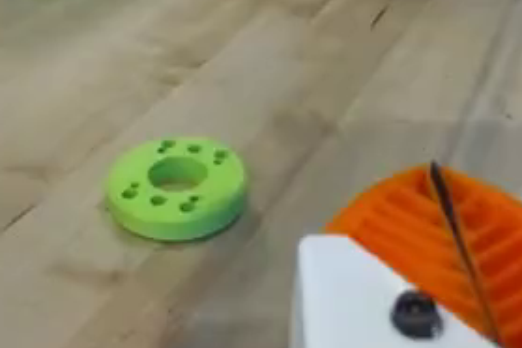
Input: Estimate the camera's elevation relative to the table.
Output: It's 28.1 centimetres up.
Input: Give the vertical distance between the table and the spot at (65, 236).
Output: It's 0.0 centimetres up.
